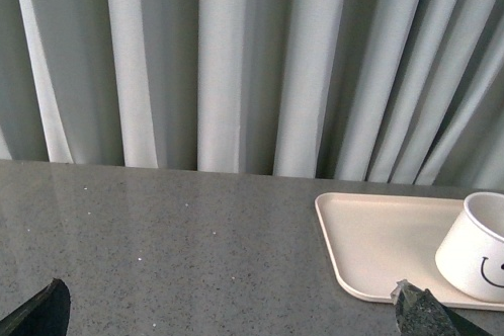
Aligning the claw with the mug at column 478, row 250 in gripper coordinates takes 11.2 in right and 6.8 in down.
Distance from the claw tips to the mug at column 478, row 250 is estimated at 16.6 in.
